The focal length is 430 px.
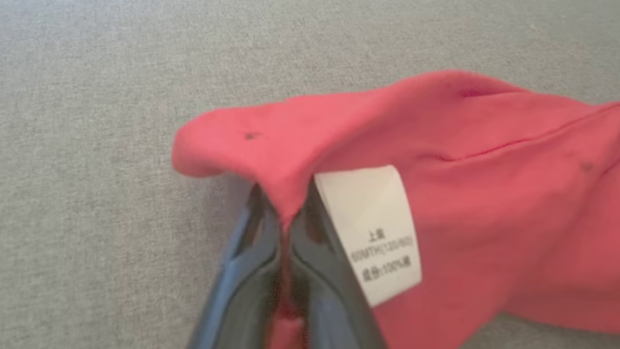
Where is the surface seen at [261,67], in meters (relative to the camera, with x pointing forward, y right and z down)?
(0.242, -0.028, -0.062)

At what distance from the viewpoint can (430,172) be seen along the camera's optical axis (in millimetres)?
130

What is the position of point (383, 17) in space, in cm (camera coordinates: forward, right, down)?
(29.5, 5.2, -11.0)

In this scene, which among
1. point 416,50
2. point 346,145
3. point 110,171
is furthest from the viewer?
point 416,50

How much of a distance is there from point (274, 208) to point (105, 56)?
197 millimetres

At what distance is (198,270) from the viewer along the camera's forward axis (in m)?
0.162

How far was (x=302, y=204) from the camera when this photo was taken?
0.091 m

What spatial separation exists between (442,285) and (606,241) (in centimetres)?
6.7

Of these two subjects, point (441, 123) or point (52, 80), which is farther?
point (52, 80)

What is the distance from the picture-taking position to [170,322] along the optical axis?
14.9 centimetres

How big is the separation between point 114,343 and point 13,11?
0.244 m

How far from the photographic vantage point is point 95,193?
17.5cm

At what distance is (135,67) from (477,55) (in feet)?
0.695

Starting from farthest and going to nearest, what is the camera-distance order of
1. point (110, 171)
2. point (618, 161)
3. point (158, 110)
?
1. point (158, 110)
2. point (110, 171)
3. point (618, 161)

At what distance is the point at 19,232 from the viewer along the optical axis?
16.0 centimetres

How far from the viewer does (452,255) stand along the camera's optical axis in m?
0.129

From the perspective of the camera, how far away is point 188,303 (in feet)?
0.506

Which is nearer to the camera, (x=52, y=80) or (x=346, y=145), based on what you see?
(x=346, y=145)

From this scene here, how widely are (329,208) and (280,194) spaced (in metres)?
0.016

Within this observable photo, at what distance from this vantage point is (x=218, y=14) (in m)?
0.278

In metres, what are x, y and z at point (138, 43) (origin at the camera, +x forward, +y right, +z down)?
(0.246, -0.103, -0.079)

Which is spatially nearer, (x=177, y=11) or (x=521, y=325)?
(x=521, y=325)

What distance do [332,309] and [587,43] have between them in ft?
1.056
